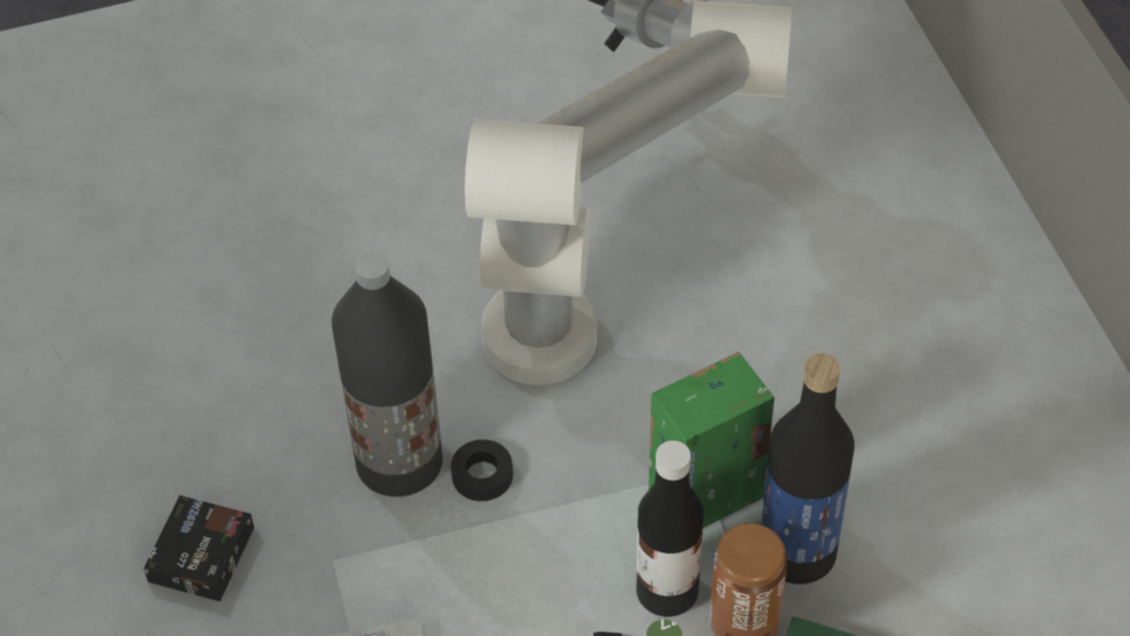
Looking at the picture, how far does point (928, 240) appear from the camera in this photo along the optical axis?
228.4 cm

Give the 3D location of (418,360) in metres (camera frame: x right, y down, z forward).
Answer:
(-0.135, 0.039, 1.943)

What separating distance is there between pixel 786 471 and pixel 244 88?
0.89 metres

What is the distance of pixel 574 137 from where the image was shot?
1.90 meters

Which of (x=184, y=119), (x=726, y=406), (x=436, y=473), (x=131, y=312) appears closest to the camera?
(x=726, y=406)

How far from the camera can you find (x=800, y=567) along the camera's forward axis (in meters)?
2.00

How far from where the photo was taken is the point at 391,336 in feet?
6.25

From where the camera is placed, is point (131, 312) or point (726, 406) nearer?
point (726, 406)

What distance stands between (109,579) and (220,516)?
0.402 feet

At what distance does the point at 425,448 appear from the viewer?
6.727 ft

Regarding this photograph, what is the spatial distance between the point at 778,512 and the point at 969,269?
454 millimetres

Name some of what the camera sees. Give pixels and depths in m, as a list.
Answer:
- box (718, 433): 1.942 m

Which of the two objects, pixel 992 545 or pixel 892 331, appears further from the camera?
pixel 892 331

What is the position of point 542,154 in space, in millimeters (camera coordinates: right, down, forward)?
(-20, -147, 1891)

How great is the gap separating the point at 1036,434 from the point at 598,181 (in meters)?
0.56

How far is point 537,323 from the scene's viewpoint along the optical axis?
2129 millimetres

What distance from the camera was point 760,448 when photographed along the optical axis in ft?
6.58

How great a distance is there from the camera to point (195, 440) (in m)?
2.14
